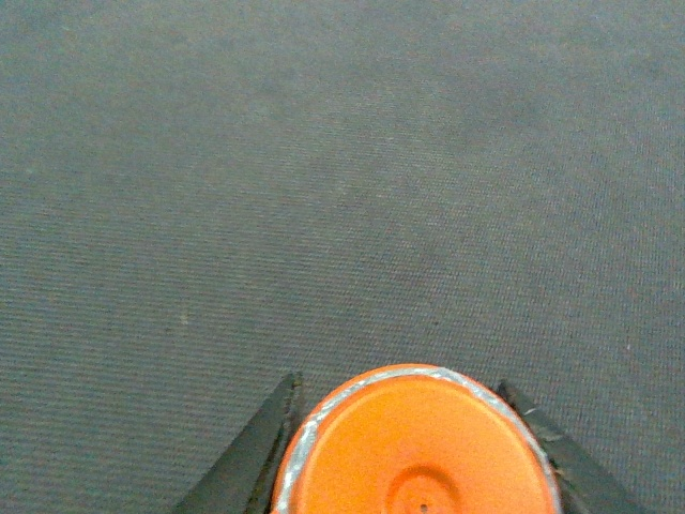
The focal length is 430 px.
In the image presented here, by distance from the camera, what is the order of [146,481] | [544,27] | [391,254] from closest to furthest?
[146,481]
[391,254]
[544,27]

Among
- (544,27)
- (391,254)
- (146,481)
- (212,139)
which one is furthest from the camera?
(544,27)

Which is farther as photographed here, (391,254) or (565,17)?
(565,17)

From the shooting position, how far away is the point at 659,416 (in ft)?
0.511

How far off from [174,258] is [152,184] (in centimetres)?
5.1

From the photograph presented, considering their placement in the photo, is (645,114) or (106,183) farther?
(645,114)

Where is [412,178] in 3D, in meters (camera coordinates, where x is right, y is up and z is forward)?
(0.033, 0.046, 0.222)

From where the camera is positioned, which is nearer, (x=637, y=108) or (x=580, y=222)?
(x=580, y=222)

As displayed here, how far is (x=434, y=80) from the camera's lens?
273 millimetres

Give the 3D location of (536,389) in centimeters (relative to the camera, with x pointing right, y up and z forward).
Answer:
(7.0, -4.6, 16.0)

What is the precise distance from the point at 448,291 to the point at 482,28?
0.767 ft

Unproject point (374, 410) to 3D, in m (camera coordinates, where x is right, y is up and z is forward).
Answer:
(0.004, -0.024, 0.073)

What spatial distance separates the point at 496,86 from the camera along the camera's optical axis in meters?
0.271

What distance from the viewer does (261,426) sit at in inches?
2.95

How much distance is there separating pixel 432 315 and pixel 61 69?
0.279 m

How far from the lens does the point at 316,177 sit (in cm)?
22.1

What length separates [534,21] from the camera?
32.0 cm

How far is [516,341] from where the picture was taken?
171 millimetres

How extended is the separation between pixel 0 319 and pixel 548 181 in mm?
259

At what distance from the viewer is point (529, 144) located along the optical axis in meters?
0.239

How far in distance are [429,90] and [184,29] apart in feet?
0.593

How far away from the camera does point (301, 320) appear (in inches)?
6.86
